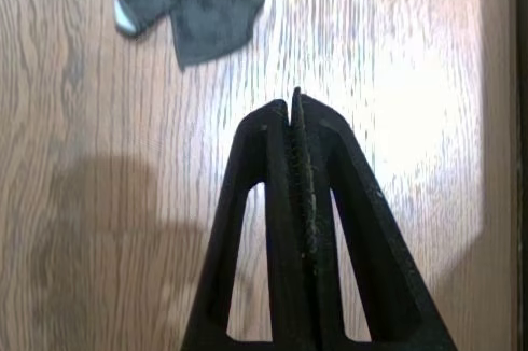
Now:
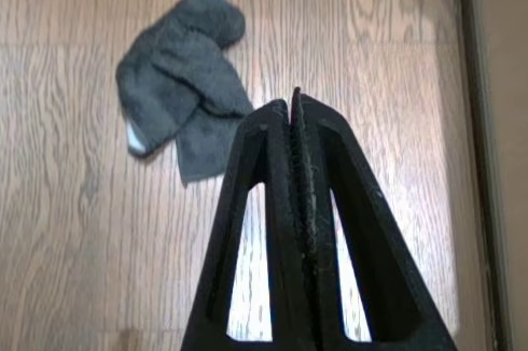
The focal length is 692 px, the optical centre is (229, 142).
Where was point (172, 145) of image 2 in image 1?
[167, 23]
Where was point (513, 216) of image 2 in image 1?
out of view
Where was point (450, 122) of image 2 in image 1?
out of view
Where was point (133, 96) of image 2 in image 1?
out of view
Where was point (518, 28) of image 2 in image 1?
out of view
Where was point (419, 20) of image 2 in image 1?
out of view
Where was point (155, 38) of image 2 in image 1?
out of view
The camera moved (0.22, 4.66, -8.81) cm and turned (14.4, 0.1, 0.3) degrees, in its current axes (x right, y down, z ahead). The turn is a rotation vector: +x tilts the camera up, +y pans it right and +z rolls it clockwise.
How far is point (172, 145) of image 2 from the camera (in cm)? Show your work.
Same point in image 1: (167, 23)
Lens distortion: small
Without the rotation = (167, 23) rotated by (-14.4, -0.1, -0.3) degrees = (166, 199)
Parallax in y = 199 − 145 = 54 px
Pixels from centre = 199 − 142 = 57 px
Depth = (focal length × move down − pixels from centre × move ahead) / parallax = (692 × 4.66 − 57 × (-8.81)) / 54 = (3224.72 − (-502.17)) / 54 = 3726.89 / 54 = 69.0 cm
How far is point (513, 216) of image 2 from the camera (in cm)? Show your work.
Same point in image 1: out of view, so can't triangulate
Depth ≈ 60.0 cm
